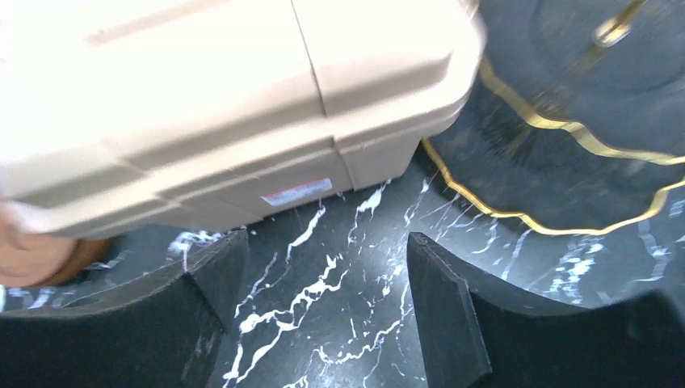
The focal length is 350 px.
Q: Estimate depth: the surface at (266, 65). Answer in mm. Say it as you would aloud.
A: one hundred forty-five millimetres
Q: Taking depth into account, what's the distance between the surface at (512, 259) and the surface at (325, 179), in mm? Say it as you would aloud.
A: one hundred ninety-three millimetres
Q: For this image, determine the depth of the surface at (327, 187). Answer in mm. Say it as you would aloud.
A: two hundred eighty-one millimetres
